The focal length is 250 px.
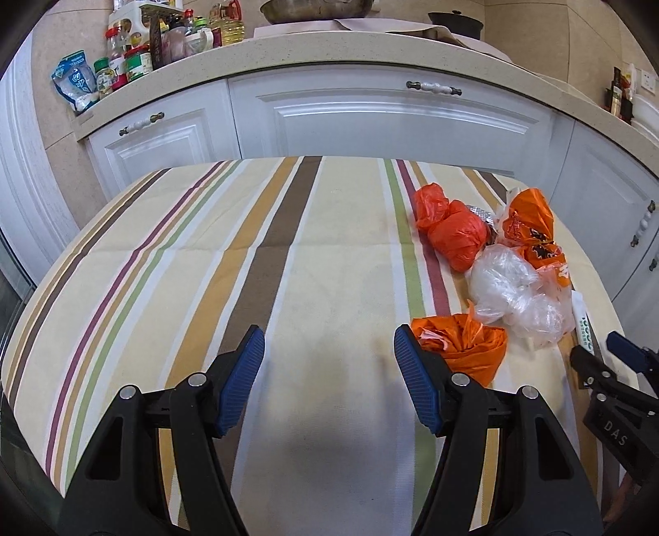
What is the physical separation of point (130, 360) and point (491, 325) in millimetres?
267

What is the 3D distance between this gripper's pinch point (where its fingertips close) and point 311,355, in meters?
0.032

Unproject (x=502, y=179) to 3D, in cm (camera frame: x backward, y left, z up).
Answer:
(-33.2, -28.2, 14.2)

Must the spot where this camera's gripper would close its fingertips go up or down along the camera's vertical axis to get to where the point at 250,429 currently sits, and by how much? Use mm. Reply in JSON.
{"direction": "down", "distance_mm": 57}

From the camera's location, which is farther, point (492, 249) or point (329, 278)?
point (329, 278)

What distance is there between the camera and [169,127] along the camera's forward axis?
15.13 inches

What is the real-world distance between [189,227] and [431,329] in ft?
0.873

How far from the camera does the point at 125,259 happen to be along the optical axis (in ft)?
0.740

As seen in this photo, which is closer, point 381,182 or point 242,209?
point 242,209

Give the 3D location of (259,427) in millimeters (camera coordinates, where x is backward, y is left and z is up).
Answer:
(-119, 40, -91)

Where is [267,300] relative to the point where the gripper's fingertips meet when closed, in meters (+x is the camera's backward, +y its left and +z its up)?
(-0.053, 0.046, 0.010)

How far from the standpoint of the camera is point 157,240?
24.8 cm

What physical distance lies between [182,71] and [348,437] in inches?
22.18

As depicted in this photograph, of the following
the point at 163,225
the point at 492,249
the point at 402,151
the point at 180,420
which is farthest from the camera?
the point at 402,151

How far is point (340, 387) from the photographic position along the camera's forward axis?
0.447 feet

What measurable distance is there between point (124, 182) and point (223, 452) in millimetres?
634

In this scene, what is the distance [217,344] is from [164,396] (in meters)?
0.093

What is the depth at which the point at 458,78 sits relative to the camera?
1.178ft

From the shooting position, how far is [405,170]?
0.339 meters

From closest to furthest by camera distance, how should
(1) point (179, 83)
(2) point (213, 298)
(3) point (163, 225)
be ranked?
1. (2) point (213, 298)
2. (3) point (163, 225)
3. (1) point (179, 83)

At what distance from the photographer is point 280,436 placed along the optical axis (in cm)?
11.5

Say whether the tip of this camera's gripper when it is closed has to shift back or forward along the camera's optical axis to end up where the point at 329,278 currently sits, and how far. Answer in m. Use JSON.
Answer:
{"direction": "forward", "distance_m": 0.067}

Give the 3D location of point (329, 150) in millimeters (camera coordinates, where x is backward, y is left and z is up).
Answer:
(-483, 3, 236)

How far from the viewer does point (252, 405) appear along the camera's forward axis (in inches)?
5.05

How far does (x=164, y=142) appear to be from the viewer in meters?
0.403

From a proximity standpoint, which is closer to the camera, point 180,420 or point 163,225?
point 180,420

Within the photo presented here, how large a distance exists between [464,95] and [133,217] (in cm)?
64.9
